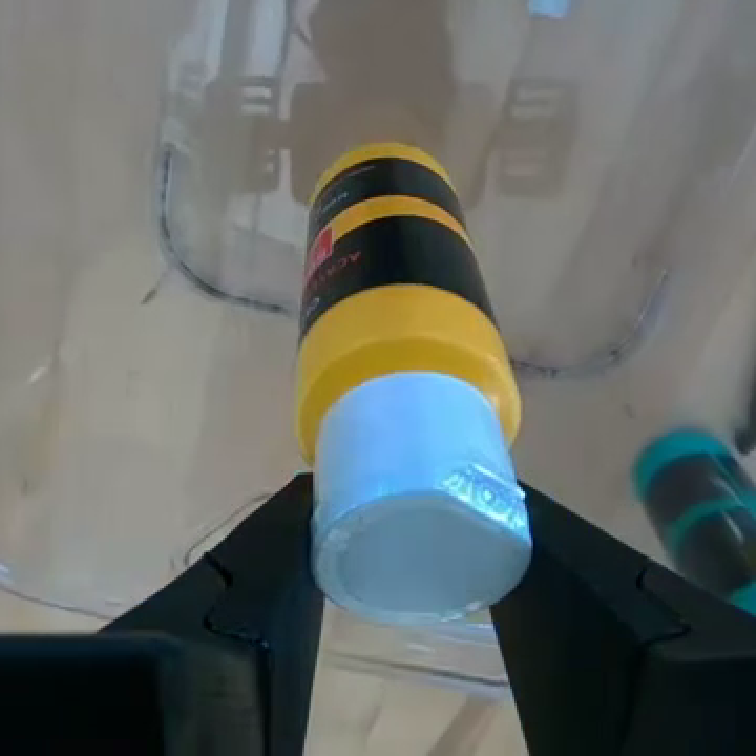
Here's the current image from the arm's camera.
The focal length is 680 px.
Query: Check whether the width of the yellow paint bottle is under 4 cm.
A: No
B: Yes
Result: B
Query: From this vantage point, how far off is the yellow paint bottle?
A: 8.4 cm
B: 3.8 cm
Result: A
